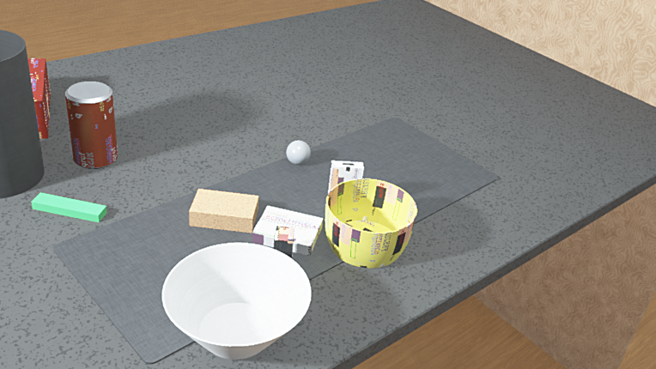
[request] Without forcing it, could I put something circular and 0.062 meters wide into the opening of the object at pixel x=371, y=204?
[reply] yep
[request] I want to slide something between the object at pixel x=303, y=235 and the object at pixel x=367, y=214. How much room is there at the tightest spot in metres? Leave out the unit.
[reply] 0.010
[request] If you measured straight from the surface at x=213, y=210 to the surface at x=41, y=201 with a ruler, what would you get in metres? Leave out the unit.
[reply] 0.241
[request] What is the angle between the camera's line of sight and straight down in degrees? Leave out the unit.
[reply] 56
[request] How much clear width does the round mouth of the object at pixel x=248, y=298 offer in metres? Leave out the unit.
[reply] 0.161
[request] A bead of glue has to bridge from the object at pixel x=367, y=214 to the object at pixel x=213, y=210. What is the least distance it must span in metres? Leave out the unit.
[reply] 0.101
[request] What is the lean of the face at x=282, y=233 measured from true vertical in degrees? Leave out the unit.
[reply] 90
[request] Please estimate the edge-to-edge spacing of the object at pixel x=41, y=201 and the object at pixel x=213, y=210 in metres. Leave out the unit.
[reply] 0.121
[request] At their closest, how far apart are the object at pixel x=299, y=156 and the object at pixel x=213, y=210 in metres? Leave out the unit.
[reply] 0.129
